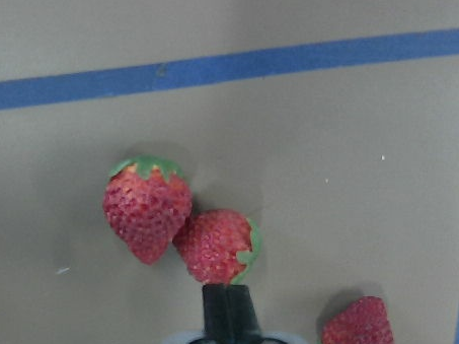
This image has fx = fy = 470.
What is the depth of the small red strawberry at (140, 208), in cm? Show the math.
True span ~ 3.5 cm
Edge pixels: (117, 232), (180, 169)
Span in the image = sqrt((180 - 117)**2 + (232 - 169)**2) = 89 px
Depth = focal length * true span / span in the image = 470 * 3.5 / 89 = 18.5 cm
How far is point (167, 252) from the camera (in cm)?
20.0
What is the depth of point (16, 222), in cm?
18.6
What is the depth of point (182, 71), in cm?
17.5
